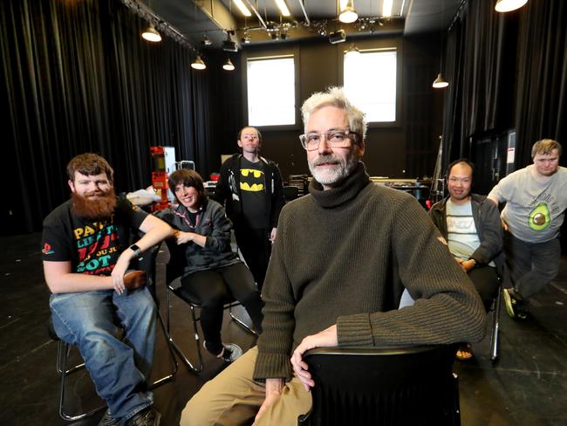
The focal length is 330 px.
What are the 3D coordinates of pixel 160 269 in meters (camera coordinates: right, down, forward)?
(-1.56, 0.72, 4.25)

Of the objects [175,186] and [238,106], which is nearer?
[175,186]

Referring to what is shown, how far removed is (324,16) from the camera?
9508 millimetres

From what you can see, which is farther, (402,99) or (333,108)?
(402,99)

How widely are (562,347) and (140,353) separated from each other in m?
2.80

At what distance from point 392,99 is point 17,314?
32.6ft

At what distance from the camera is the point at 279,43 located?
10.1 meters

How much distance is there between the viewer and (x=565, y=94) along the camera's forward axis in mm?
4141

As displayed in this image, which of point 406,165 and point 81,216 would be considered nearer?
point 81,216

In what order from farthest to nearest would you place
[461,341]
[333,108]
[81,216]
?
[81,216]
[333,108]
[461,341]

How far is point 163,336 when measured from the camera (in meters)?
2.62

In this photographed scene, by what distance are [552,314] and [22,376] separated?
13.2ft

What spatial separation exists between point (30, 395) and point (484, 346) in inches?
116

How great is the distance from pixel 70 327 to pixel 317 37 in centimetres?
1021

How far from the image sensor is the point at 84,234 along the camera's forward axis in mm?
1782

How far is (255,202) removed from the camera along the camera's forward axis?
10.2 feet

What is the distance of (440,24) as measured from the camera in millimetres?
8812

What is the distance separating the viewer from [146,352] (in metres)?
1.81

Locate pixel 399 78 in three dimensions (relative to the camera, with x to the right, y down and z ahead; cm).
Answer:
(342, -395, 976)

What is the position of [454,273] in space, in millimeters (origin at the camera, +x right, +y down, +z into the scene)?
(463, 164, 899)

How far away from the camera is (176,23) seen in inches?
331

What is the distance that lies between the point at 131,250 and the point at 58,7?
21.0ft

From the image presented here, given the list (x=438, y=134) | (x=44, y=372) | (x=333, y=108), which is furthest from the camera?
(x=438, y=134)
